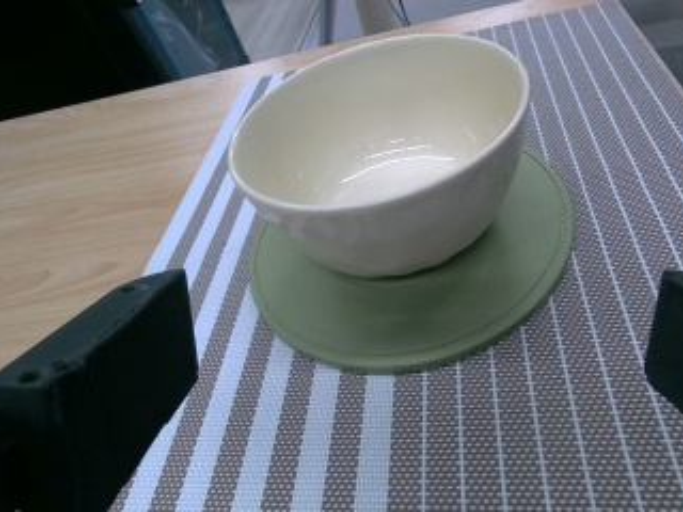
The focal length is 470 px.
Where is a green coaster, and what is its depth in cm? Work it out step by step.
Pixel: (415, 299)
Edges: (265, 320), (573, 231)
Size in the image = √((573 − 265)² + (320 − 231)²) = 321 px
Actual size ≈ 14.2 cm
Distance from the camera = focal length × actual size / size in the image = 470 × 14.2 / 321 = 20.8 cm
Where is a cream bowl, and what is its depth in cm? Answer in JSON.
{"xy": [385, 150], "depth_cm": 25.2}
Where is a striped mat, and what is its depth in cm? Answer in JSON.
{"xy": [573, 427], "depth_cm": 15.3}
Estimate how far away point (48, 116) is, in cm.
48.0
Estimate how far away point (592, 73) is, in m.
0.28
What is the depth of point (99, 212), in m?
0.32
